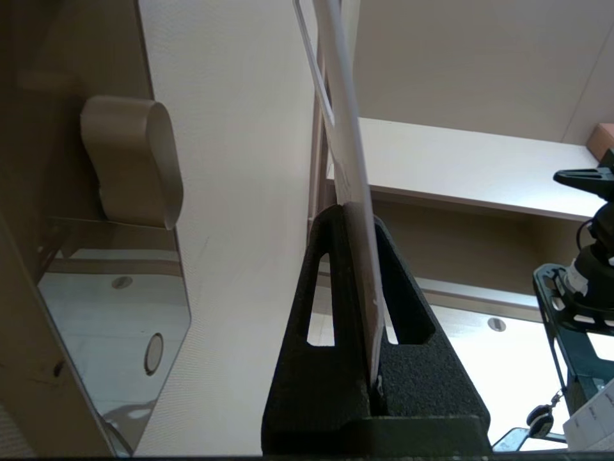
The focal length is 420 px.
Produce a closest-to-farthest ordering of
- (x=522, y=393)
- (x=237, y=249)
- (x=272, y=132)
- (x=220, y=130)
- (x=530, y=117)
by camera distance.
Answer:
(x=220, y=130) < (x=237, y=249) < (x=272, y=132) < (x=522, y=393) < (x=530, y=117)

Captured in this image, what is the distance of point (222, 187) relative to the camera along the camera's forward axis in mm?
336

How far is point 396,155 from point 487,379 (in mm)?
726

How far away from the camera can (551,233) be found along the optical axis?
4.934 ft

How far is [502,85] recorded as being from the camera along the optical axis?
1392 millimetres

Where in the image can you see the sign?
[348,147]

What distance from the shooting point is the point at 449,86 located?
4.685 ft

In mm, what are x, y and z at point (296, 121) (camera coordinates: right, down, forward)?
(-19, -193, 740)

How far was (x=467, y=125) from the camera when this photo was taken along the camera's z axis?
149.7cm

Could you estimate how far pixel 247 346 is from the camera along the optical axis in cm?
50.2

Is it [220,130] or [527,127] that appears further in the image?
[527,127]

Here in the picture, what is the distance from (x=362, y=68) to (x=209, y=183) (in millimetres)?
1291

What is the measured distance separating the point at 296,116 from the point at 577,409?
1.992 feet

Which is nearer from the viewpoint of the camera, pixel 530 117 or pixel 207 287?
pixel 207 287

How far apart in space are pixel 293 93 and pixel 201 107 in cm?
42.5

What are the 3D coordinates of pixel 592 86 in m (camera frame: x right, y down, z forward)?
(0.930, -0.470, 1.337)

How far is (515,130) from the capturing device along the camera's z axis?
1472 mm

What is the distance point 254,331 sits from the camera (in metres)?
0.542
